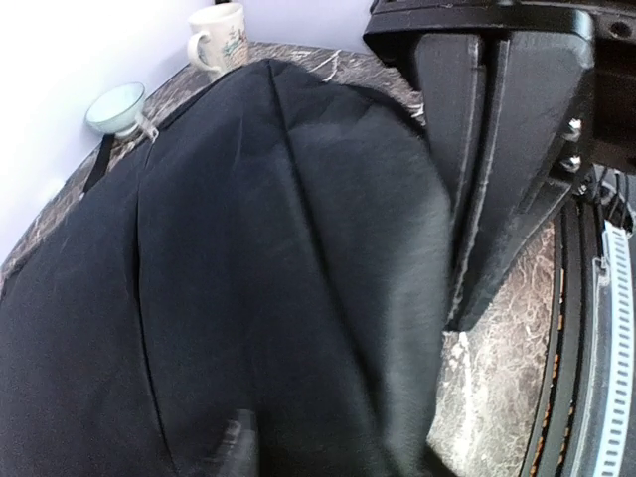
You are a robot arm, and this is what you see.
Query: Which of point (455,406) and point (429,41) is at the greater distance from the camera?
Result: Point (455,406).
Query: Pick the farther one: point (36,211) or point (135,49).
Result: Point (135,49).
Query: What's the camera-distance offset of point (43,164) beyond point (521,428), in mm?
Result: Approximately 201 mm.
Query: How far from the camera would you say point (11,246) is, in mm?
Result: Approximately 408 mm.
